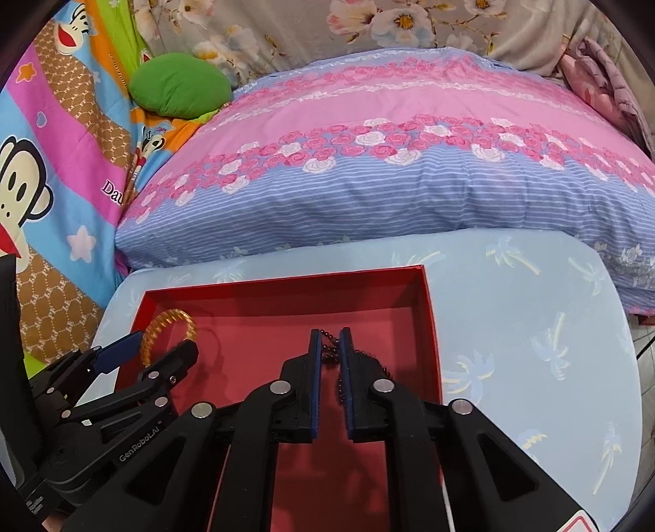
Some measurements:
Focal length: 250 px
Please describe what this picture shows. Black robotic grippers reach over an open red box holding a gold ring-shaped band and a dark beaded item, with colourful patterned bedding behind it.
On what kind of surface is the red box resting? A pale blue patterned surface
Relative to the camera, is the spot at (430, 206) farther off than the point at (532, 327)? yes
what is distance of the spot at (123, 232) to the camera
(Unit: centimeters) Use a full sentence. In this image, the depth of the spot at (123, 232) is roughly 33 cm.
